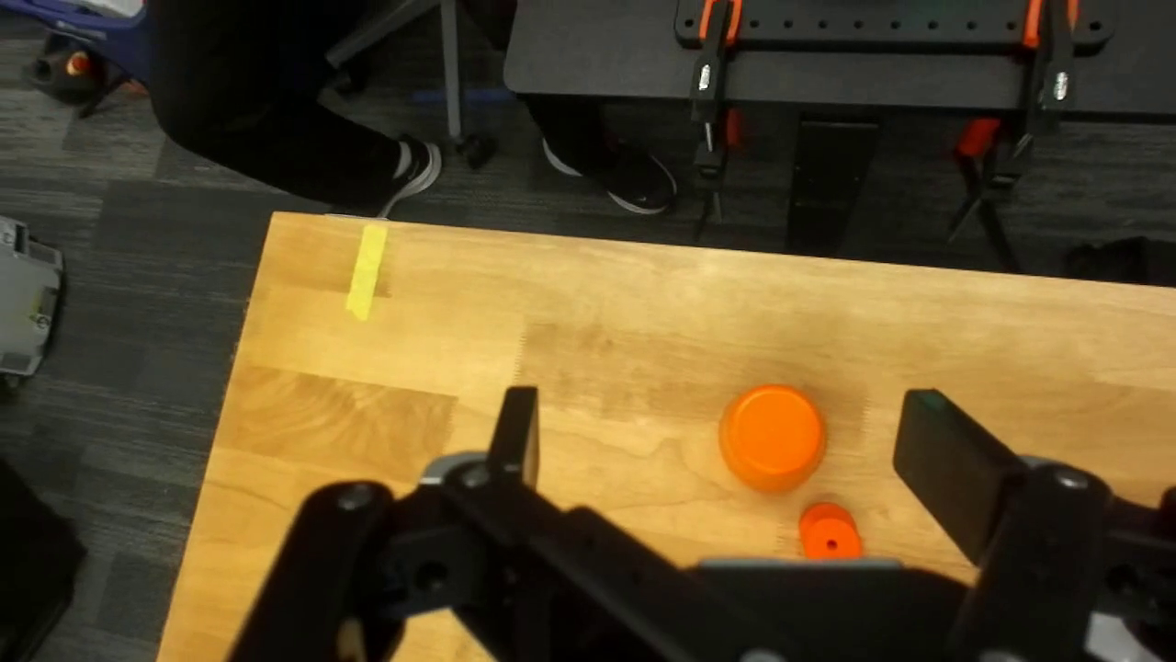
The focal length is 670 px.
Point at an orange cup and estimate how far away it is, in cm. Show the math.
Location: (774, 428)
Opposite edges: (725, 462), (819, 415)
Apparent size = √((819 - 725)² + (462 - 415)²) = 105 px
True size ≈ 6.9 cm
Depth = focal length × true size / apparent size = 670 × 6.9 / 105 = 44.0 cm
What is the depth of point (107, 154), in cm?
181.9
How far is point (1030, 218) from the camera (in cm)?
123.7
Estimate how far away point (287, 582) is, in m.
0.089
